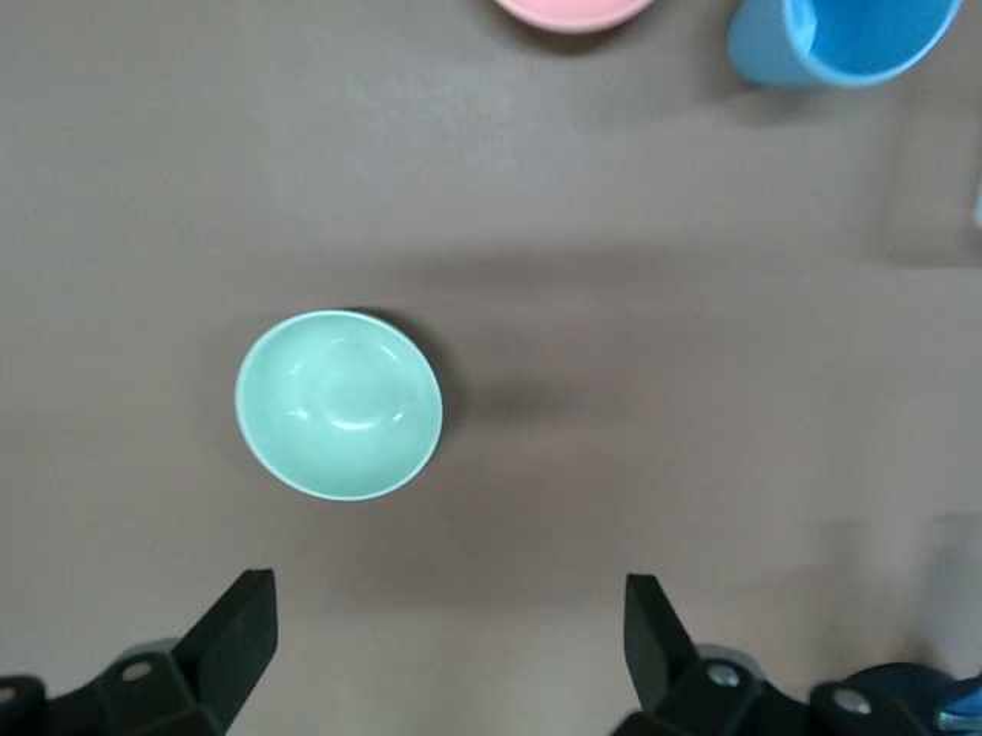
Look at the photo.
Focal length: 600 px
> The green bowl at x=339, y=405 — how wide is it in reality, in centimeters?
~13.6 centimeters
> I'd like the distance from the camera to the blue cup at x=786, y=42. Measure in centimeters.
~28.6 centimeters
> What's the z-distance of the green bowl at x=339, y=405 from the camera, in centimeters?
~44.0 centimeters
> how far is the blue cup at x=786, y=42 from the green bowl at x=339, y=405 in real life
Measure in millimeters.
~353 millimeters
